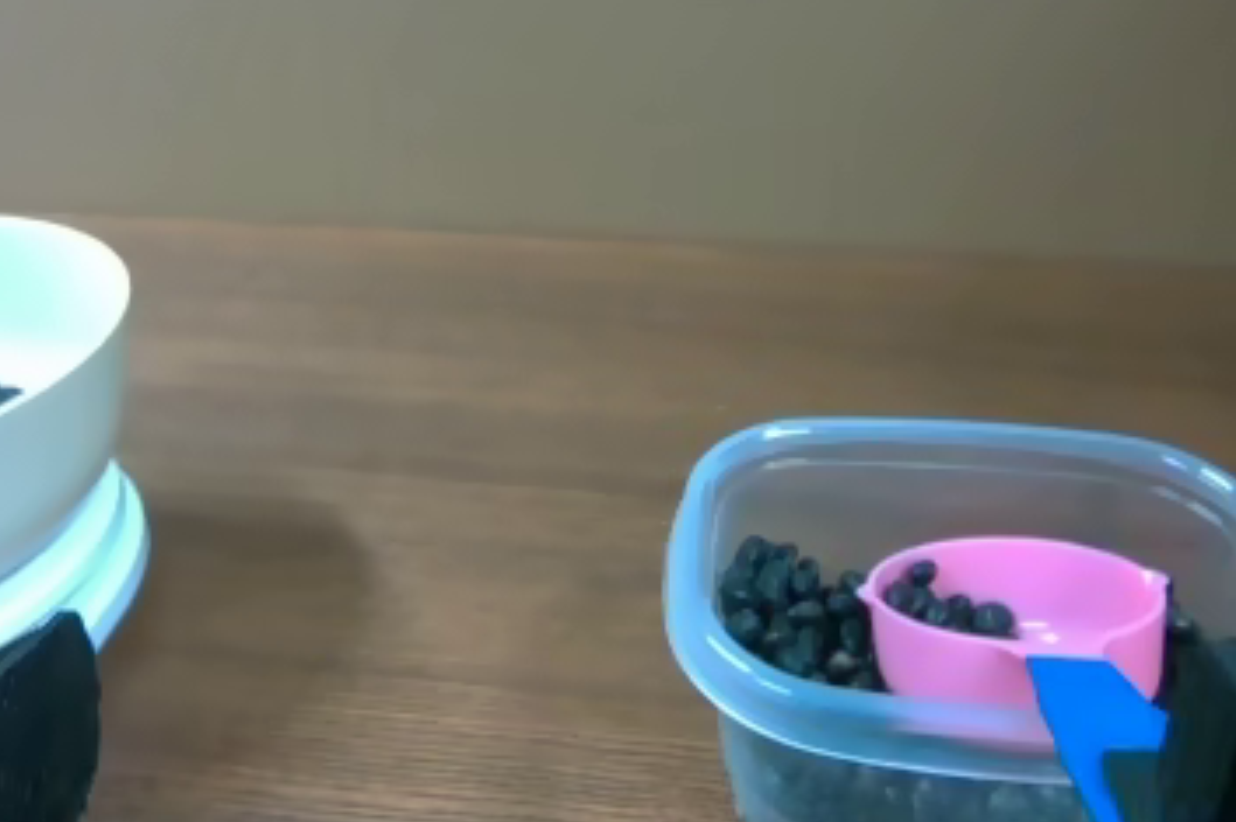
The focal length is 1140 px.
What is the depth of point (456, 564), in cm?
38.8
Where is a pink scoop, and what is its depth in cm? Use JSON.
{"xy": [1087, 596], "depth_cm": 31.1}
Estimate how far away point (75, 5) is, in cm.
60.9
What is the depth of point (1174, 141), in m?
0.598
